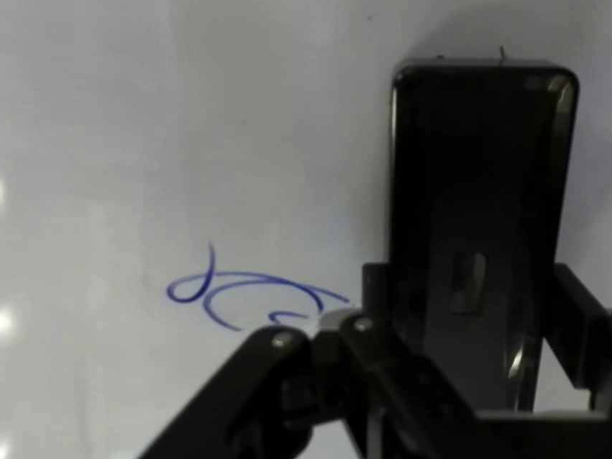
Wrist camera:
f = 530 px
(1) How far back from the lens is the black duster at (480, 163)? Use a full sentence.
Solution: The black duster at (480, 163) lies at roughly 13.3 centimeters from the camera.
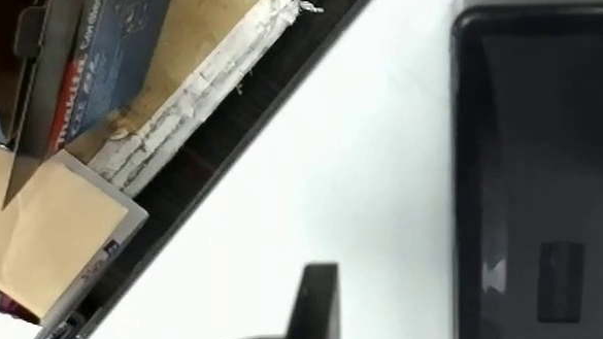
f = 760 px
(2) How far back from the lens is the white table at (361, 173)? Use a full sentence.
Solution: The white table at (361, 173) lies at roughly 18.7 centimeters from the camera.
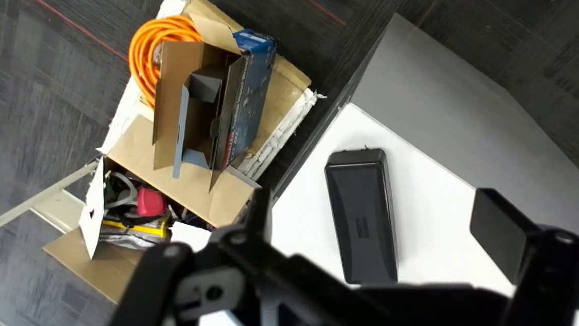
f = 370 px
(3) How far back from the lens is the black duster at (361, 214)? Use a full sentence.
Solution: The black duster at (361, 214) lies at roughly 31.2 centimeters from the camera.
